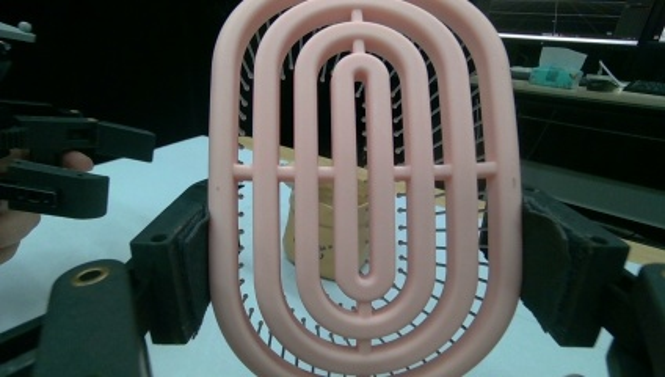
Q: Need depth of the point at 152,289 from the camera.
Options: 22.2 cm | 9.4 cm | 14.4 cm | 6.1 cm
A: 6.1 cm
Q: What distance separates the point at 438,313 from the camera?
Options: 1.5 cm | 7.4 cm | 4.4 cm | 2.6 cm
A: 7.4 cm
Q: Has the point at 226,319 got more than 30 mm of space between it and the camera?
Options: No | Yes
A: Yes
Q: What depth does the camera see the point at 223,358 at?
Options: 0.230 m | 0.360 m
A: 0.230 m
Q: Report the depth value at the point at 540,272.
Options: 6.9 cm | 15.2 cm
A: 6.9 cm
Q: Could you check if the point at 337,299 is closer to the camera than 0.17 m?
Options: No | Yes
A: No
